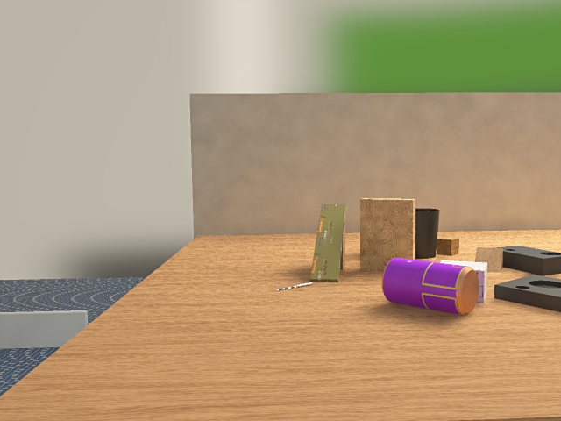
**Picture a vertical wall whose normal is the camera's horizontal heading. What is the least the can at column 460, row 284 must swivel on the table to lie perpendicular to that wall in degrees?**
47

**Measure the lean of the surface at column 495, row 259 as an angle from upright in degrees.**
53

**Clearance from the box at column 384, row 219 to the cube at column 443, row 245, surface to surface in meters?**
0.19

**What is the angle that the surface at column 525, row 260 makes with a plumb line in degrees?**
1

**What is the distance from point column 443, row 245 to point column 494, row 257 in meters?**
0.17

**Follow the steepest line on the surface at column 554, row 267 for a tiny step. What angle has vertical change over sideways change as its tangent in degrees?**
90

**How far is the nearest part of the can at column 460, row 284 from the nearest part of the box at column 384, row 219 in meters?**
0.20

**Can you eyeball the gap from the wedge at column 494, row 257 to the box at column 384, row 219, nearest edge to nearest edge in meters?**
0.11

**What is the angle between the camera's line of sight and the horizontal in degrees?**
5

